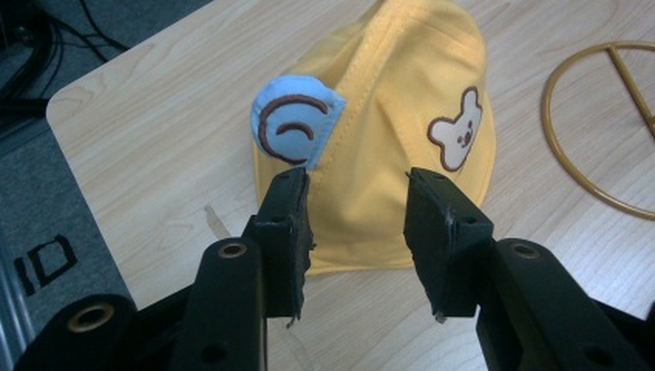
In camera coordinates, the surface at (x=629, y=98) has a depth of 274 millimetres.
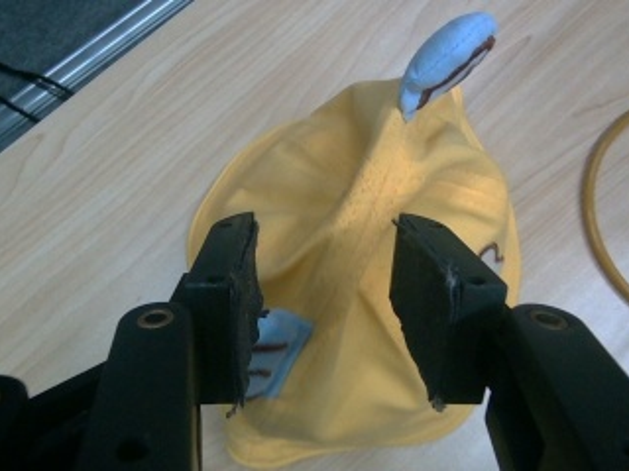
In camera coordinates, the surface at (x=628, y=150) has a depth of 271 millimetres.
